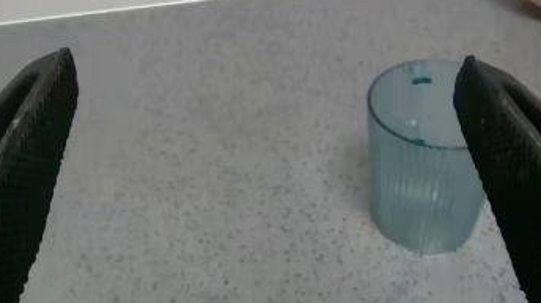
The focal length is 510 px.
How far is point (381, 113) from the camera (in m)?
0.34
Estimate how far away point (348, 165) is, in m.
0.42
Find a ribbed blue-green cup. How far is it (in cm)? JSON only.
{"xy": [426, 201], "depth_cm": 31.0}
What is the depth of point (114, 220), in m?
0.41
